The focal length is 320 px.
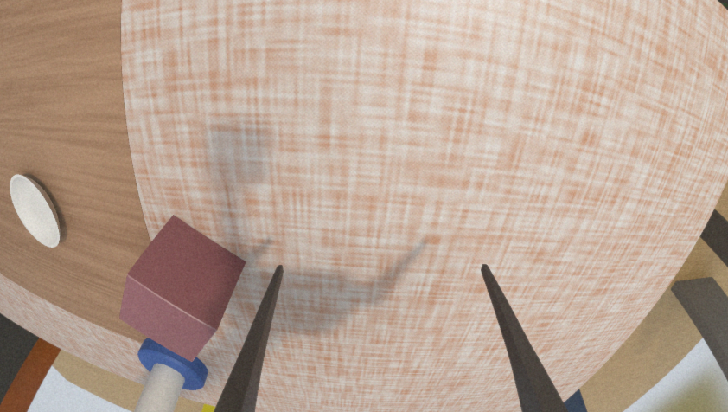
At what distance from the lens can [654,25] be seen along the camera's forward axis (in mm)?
117

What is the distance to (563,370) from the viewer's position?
0.31 metres

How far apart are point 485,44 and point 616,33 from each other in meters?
0.09

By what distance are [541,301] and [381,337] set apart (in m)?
0.14

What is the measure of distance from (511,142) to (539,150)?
0.02 metres

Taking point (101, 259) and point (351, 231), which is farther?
point (101, 259)

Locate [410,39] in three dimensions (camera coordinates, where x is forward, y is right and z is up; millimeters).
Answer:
(140, 22, 80)

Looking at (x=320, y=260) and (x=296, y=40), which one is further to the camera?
(x=320, y=260)

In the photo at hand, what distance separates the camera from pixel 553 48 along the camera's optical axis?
0.445 ft

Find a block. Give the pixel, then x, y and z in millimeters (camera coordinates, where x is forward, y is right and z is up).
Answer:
(180, 288), at (166, -109, -49)

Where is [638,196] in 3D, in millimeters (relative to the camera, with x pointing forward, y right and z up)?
(180, 205, 7)

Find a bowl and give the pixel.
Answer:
[35, 209]

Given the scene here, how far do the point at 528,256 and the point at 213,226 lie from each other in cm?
22.3

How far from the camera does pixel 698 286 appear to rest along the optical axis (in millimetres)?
1398

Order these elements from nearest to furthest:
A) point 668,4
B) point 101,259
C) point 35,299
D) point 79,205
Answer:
point 668,4
point 79,205
point 101,259
point 35,299

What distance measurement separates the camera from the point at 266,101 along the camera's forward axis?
6.23 inches

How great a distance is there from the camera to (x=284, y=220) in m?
0.20

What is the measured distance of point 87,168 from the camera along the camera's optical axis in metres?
0.18

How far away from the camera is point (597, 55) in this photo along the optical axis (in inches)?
5.27
